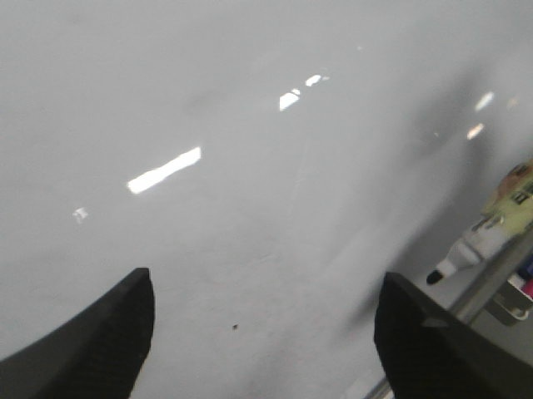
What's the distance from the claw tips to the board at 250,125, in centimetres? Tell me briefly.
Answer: 12 cm.
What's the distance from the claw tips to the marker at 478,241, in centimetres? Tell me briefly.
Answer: 13 cm.
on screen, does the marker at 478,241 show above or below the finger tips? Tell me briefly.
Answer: In the picture, the marker at 478,241 is above the finger tips.
